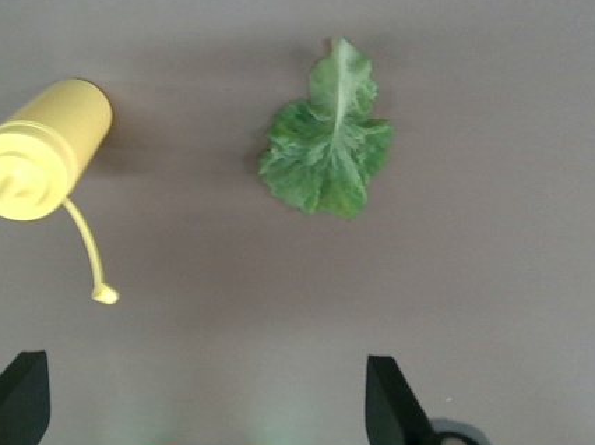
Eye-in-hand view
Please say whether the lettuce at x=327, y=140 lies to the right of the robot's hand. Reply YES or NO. YES
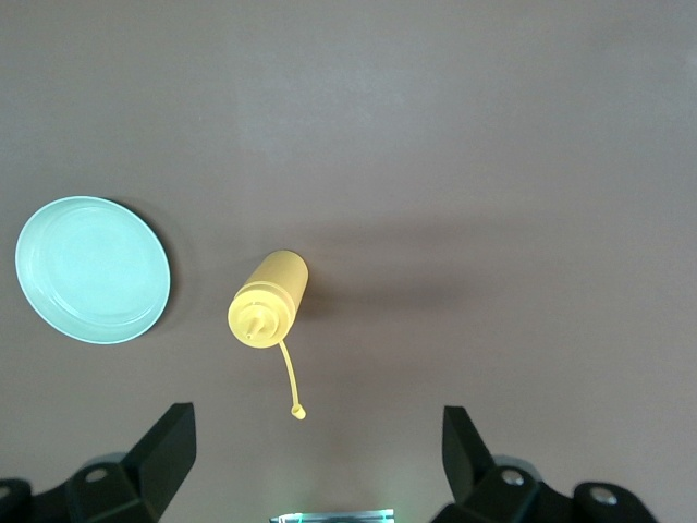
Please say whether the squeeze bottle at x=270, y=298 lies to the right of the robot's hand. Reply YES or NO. NO
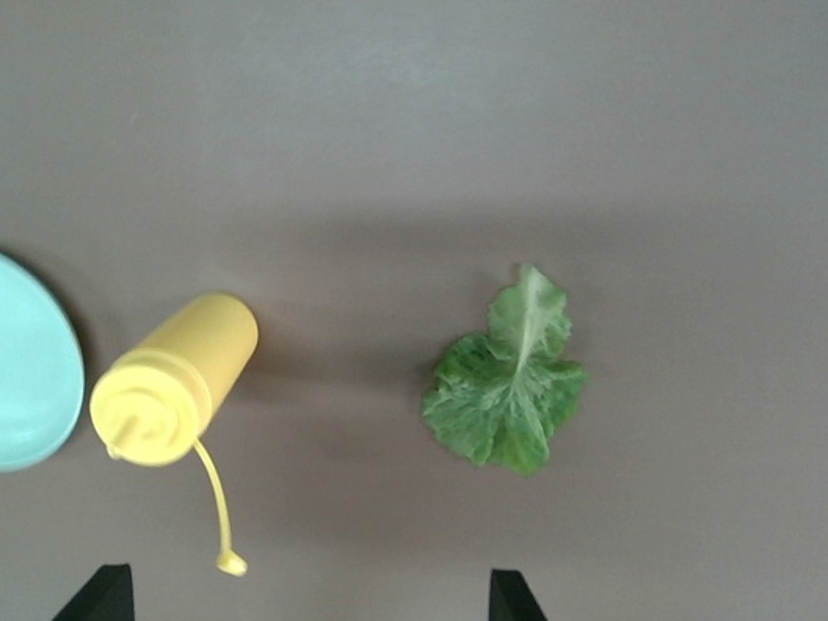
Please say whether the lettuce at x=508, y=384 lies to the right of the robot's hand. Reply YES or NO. YES
